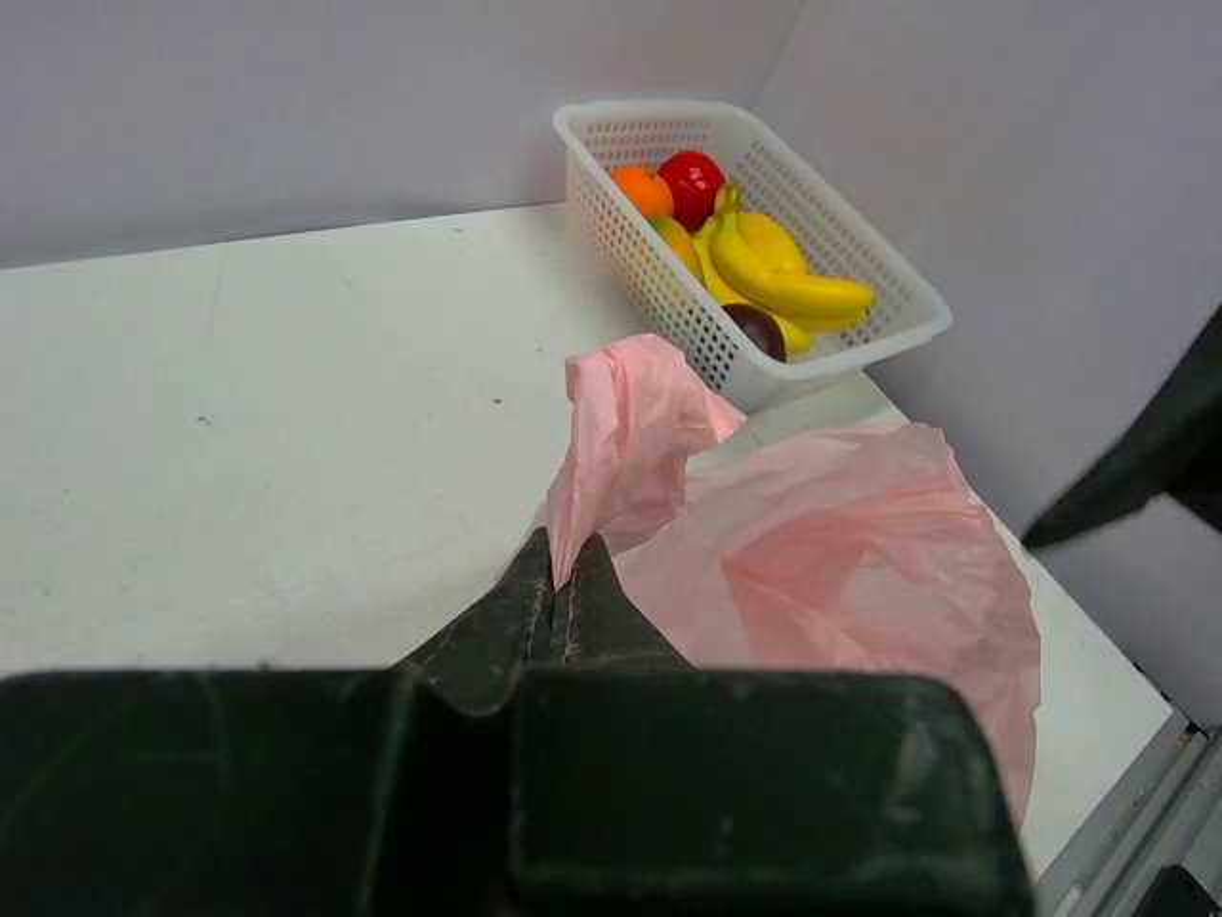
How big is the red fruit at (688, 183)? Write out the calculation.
Real size ≈ 6.4 cm
Endpoints: (667, 162), (713, 208)
Apparent size = √((713 - 667)² + (208 - 162)²) = 65 px
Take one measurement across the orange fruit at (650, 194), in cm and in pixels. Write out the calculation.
Real size ≈ 6.4 cm
Endpoints: (623, 166), (671, 215)
Apparent size = √((671 - 623)² + (215 - 166)²) = 69 px
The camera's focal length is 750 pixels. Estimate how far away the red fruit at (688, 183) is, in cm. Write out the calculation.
Distance = focal length × real size / apparent size = 750 × 6.4 / 65 = 73.8 cm
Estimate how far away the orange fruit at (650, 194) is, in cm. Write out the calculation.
Distance = focal length × real size / apparent size = 750 × 6.4 / 69 = 69.6 cm
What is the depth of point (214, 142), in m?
0.541
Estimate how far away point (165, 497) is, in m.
0.458
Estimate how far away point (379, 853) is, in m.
0.039
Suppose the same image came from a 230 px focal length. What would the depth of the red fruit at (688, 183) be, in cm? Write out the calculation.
Distance = focal length × real size / apparent size = 230 × 6.4 / 65 = 22.6 cm
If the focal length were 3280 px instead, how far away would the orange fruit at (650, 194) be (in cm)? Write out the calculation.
Distance = focal length × real size / apparent size = 3280 × 6.4 / 69 = 304.2 cm
